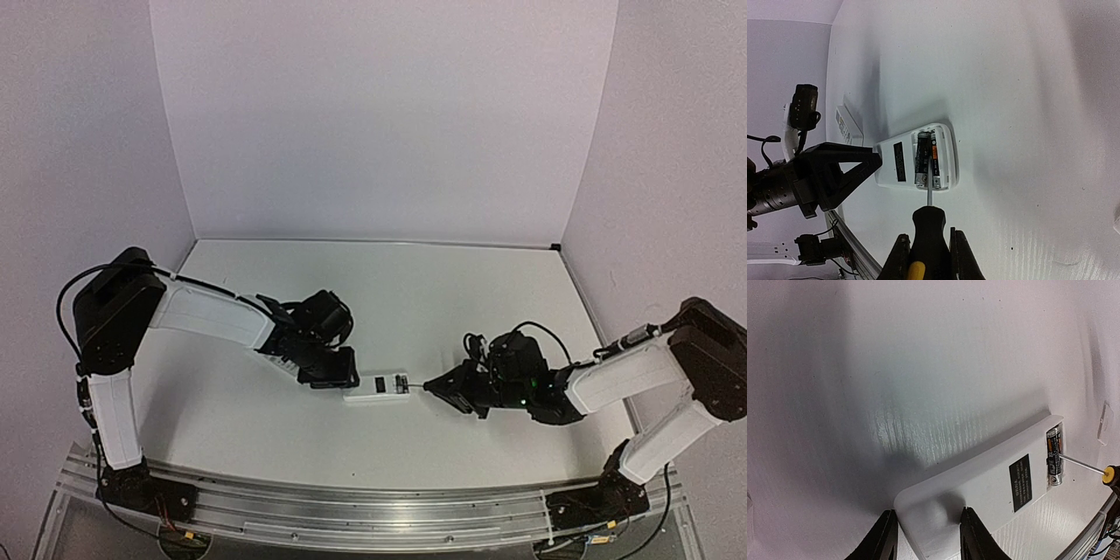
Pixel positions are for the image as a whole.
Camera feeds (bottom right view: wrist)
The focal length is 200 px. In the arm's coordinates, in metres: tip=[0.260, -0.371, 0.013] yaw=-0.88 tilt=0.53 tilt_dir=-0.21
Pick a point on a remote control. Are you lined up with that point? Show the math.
Remote control: pixel (991, 484)
Spot straight below the gripper: (927, 519)
Offset right in the picture: about 0.034 m
Offset up in the picture: about 0.016 m
Picture right, in the arm's axes = (cos(yaw), sin(yaw)) = (cos(-0.88), sin(-0.88)) = (0.637, -0.771)
Picture up, in the arm's axes = (-sin(yaw), cos(yaw)) = (0.771, 0.637)
Move = offset right * picture right + offset up * picture up = 0.034 * (0.637, -0.771) + 0.016 * (0.771, 0.637) = (0.034, -0.016) m
Target = tip + move = (0.260, -0.371) + (0.034, -0.016) = (0.294, -0.387) m
Length of the move = sqrt(0.034^2 + (-0.016)^2) = 0.038 m
Lined up (within 0.02 m)? 0.038 >= 0.02, so no
